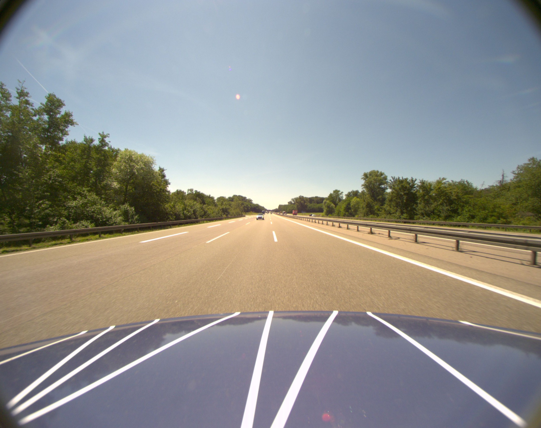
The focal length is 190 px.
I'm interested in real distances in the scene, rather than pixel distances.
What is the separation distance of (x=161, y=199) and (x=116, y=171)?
236 inches

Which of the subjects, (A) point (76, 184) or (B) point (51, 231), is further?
(A) point (76, 184)

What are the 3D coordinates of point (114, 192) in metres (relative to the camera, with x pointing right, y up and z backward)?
(-17.80, 2.70, -21.58)

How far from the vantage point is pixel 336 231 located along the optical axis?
52.2ft

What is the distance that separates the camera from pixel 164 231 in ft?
64.3

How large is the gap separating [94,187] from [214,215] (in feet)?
86.7

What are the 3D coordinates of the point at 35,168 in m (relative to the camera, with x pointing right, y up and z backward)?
(-15.01, 3.02, -12.07)

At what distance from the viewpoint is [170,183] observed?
1294 inches

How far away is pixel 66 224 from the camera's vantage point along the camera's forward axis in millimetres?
12905

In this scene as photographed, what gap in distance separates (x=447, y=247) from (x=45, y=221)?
26662 millimetres

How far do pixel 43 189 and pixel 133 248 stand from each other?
471 inches

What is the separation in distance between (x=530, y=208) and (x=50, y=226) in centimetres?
6894

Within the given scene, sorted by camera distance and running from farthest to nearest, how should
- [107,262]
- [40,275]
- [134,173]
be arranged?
[134,173], [107,262], [40,275]

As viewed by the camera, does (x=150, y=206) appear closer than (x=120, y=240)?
No

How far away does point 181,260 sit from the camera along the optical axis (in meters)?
7.02

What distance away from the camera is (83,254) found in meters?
8.30

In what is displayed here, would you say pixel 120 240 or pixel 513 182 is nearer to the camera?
pixel 120 240

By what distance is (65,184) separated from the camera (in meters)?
15.9

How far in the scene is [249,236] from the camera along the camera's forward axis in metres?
13.6

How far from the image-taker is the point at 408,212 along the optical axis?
140 feet

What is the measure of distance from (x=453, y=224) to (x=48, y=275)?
1538 inches

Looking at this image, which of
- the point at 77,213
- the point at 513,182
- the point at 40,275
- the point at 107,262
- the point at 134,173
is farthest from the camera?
the point at 513,182

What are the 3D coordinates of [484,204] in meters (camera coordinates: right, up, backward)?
(29.83, 1.65, -26.66)
